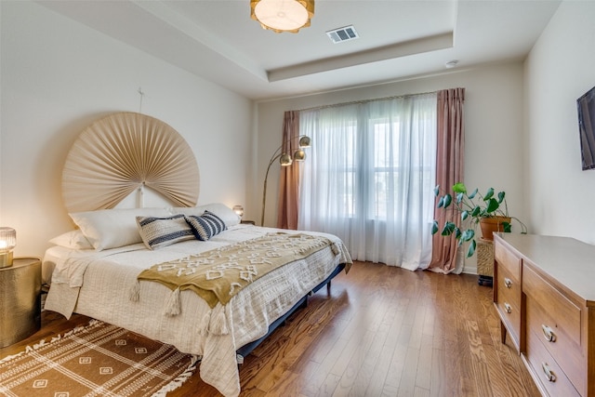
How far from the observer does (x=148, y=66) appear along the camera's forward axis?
127 inches

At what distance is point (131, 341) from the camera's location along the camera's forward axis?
6.56 ft

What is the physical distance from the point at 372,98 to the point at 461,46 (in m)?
1.35

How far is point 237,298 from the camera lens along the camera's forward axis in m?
1.57

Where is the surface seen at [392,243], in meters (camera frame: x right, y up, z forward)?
(1.36, -0.64, 4.02)

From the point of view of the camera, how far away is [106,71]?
2840 millimetres

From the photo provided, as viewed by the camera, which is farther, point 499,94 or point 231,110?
point 231,110

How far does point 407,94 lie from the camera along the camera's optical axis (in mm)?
3908

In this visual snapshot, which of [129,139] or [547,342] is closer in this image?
[547,342]

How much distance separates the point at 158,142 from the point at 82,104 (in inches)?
30.3

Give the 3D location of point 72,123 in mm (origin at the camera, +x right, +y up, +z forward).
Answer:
(-2084, 696, 2594)

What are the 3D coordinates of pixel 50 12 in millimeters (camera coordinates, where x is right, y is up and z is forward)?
(-2122, 1599, 2412)

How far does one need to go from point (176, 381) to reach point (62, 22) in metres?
3.09

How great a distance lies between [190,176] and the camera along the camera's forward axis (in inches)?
144

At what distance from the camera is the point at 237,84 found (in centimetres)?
416

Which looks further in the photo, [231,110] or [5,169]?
[231,110]

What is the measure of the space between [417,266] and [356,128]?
2.14 meters

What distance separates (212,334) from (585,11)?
3.02 metres

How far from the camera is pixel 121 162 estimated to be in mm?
2895

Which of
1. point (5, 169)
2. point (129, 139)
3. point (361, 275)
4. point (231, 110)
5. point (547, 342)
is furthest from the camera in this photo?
point (231, 110)

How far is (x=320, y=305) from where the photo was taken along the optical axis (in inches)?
105

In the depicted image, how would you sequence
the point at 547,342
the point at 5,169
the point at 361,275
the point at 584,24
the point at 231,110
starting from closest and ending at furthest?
the point at 547,342, the point at 584,24, the point at 5,169, the point at 361,275, the point at 231,110

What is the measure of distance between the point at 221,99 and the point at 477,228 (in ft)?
13.2
